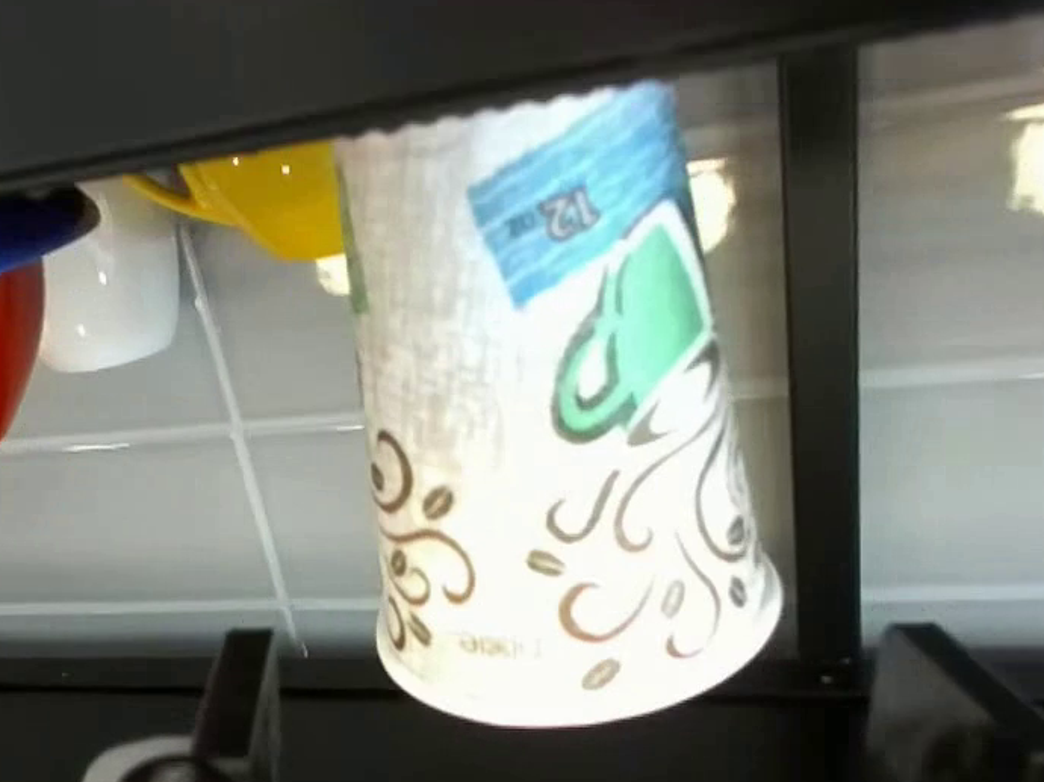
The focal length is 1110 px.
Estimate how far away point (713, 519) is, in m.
0.207
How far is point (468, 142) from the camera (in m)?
0.173
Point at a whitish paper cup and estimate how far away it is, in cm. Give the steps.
Pixel: (583, 589)
Edge pixels: (371, 450), (725, 383)
Span in the image = √((725 - 371)² + (450 - 383)²) = 360 px
Actual span ≈ 6.6 cm
Distance = focal length · actual span / span in the image = 1110 · 6.6 / 360 = 20.4 cm
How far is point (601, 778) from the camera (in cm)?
47.0
